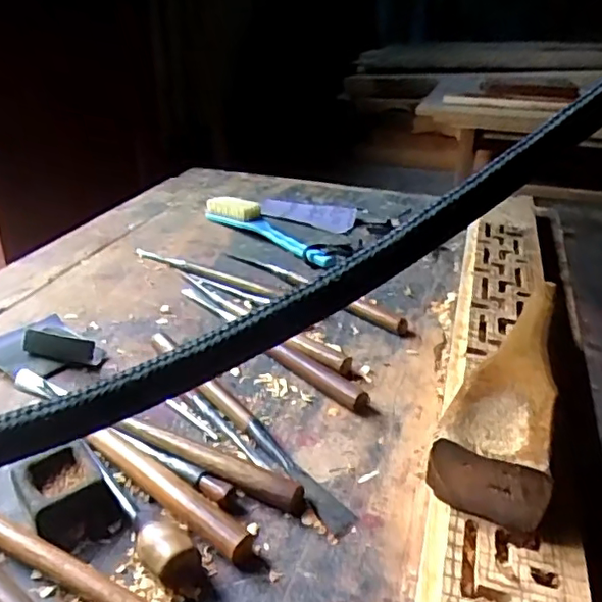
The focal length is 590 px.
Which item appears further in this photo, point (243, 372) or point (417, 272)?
point (417, 272)

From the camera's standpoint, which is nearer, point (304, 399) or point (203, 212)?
point (304, 399)

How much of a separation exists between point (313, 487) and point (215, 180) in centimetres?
68.7

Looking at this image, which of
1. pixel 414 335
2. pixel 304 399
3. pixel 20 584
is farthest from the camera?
pixel 414 335

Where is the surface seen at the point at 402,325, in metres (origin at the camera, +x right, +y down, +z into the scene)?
(0.096, 0.024, 0.554)

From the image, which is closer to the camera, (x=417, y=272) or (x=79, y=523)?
(x=79, y=523)

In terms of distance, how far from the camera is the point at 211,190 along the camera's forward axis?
36.11 inches

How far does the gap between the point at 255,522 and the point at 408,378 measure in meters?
0.192

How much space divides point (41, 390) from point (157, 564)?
210mm

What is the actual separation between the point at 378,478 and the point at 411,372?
130 mm

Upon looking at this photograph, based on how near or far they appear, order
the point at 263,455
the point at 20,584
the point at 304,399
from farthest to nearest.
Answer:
the point at 304,399, the point at 263,455, the point at 20,584

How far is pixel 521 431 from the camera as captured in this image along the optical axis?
33.0 cm

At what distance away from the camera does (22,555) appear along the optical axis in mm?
329

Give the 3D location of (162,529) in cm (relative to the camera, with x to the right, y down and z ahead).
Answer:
(-7.6, 12.6, 32.3)

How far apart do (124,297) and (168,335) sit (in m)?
0.096

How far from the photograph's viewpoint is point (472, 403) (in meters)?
0.348

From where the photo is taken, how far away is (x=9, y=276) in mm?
637

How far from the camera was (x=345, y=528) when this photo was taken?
0.358 m

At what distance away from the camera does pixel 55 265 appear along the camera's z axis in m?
0.668

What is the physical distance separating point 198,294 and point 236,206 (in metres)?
0.207

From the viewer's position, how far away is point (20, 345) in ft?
1.646

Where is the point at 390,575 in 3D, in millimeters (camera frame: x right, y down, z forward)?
(50, 154, 329)

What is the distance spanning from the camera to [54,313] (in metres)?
0.568
